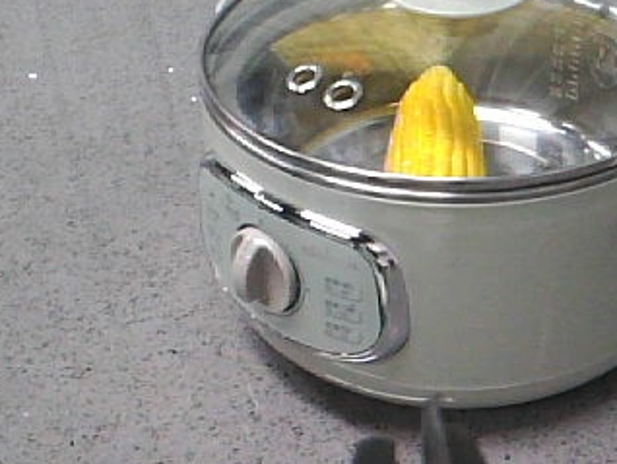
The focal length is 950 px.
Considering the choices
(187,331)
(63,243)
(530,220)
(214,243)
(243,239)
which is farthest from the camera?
(63,243)

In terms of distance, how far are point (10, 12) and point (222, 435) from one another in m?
0.520

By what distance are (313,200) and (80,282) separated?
8.51 inches

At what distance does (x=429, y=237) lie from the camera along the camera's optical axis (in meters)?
0.360

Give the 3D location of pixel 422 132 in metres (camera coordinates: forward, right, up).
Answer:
(0.469, 0.056, 0.049)

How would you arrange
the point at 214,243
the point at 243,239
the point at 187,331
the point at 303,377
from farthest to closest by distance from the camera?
the point at 187,331, the point at 303,377, the point at 214,243, the point at 243,239

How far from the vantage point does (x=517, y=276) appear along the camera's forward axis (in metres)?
0.368

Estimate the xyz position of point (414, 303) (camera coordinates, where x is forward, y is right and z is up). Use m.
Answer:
(0.378, 0.042, -0.029)

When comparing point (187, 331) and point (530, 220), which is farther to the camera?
point (187, 331)

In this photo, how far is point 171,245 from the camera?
564mm

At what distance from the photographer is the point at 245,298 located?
41.3 centimetres

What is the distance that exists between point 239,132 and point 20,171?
0.284 m

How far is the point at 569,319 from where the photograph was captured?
0.386 m

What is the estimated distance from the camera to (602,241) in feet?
1.206

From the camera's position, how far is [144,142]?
0.657 meters

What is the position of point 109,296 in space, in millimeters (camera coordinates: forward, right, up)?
(534, -107, -35)

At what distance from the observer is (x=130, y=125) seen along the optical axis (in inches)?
26.54

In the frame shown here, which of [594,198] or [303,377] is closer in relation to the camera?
[594,198]

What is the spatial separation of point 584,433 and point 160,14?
53.3 cm

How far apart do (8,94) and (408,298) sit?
1.464 ft

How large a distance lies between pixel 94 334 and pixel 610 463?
26.7cm

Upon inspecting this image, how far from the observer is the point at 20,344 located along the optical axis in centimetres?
50.9

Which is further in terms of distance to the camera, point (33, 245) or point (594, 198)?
point (33, 245)
